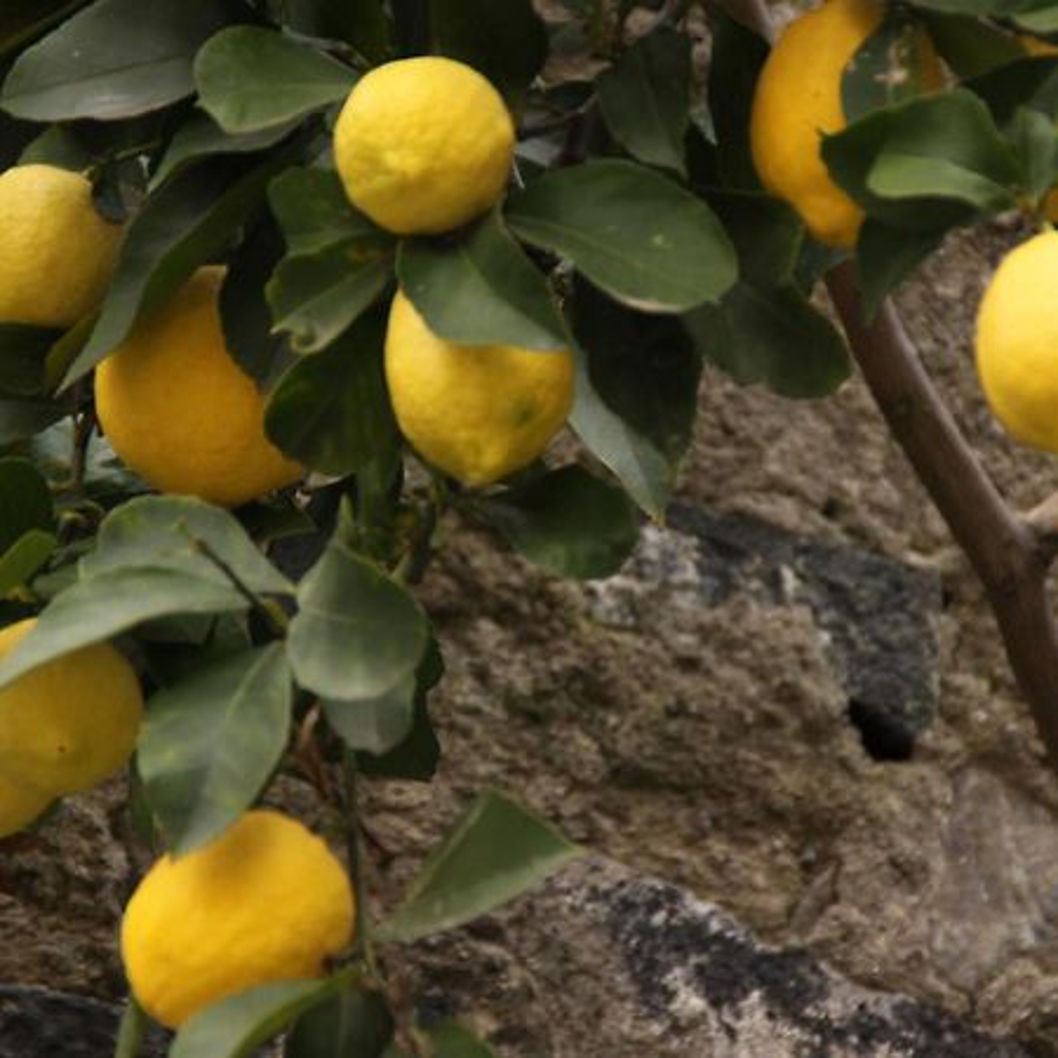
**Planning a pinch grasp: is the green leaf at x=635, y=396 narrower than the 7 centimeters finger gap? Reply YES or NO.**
YES

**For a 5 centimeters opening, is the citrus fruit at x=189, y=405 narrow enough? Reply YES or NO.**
NO

